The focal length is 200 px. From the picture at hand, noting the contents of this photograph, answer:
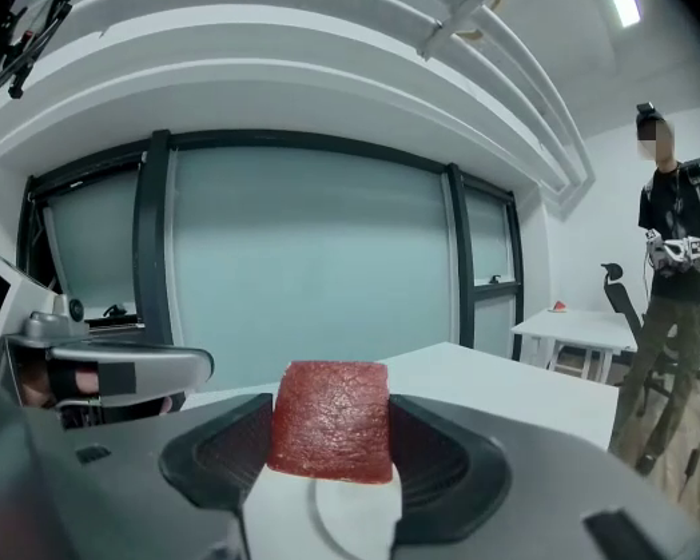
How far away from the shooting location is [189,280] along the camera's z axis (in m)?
0.68

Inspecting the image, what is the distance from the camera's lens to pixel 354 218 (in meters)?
1.02

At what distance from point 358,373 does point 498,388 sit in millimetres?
519

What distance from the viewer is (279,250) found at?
855mm

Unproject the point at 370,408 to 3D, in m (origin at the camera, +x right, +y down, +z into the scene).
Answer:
(0.011, 0.062, 0.087)

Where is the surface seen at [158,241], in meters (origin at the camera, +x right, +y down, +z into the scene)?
(-0.729, -0.169, 0.578)

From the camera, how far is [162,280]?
597 millimetres

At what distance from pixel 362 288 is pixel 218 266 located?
0.68 meters

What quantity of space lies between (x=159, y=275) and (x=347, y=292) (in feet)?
2.71

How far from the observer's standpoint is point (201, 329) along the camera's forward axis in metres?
0.69

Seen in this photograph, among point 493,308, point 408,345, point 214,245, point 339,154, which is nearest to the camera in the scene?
point 214,245

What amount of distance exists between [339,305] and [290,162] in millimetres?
736

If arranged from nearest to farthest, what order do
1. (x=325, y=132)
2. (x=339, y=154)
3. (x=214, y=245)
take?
(x=214, y=245), (x=325, y=132), (x=339, y=154)

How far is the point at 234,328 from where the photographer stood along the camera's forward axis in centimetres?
75.4

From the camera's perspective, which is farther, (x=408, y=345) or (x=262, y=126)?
(x=408, y=345)

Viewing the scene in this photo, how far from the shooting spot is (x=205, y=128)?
0.66 meters

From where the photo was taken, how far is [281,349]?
2.741 ft

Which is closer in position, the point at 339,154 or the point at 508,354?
the point at 339,154

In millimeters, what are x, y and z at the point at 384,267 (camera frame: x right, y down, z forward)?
(182, -65, 1081)

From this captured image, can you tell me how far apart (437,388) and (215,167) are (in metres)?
1.16

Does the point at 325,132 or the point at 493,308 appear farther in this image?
the point at 493,308

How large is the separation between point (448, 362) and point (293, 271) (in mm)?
703

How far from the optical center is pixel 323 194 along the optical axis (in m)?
0.95
